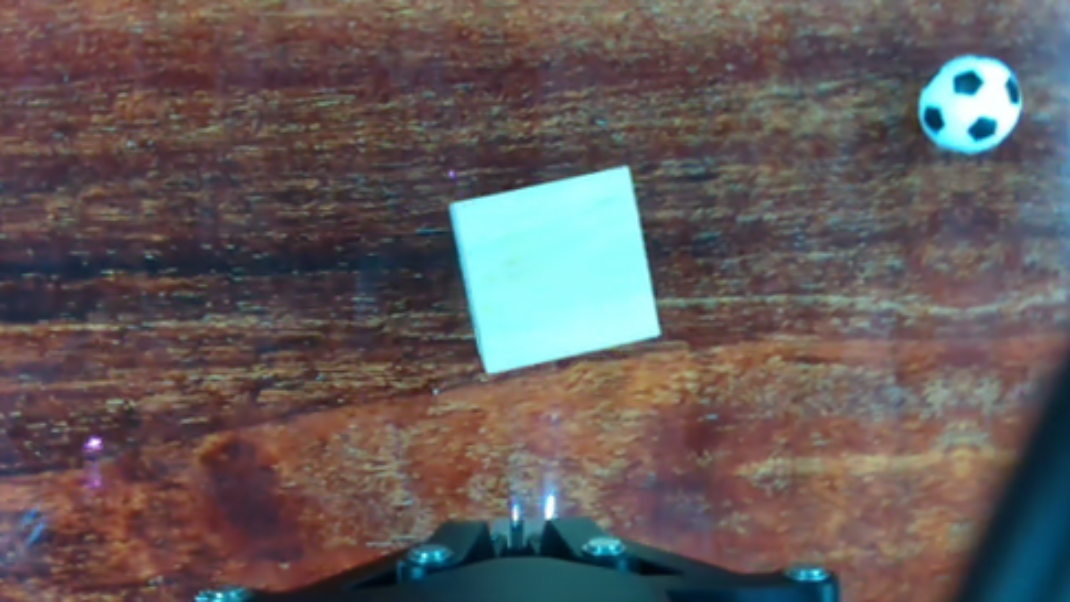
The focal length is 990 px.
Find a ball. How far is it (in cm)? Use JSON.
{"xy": [969, 100], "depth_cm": 37.2}
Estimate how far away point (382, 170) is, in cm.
38.4
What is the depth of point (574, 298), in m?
0.336
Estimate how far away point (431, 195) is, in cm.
38.7
